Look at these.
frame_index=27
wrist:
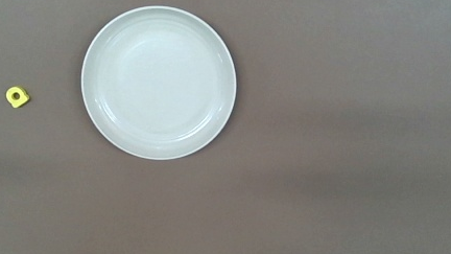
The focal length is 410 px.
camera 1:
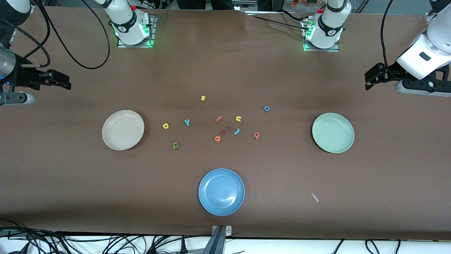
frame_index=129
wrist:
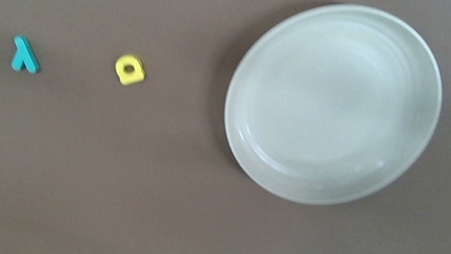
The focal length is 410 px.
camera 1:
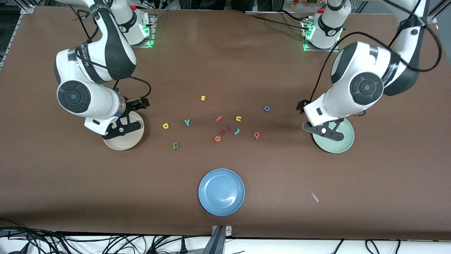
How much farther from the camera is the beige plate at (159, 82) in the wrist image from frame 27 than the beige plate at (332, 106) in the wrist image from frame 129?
0.144 m.
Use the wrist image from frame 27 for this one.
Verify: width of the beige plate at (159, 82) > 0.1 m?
Yes.
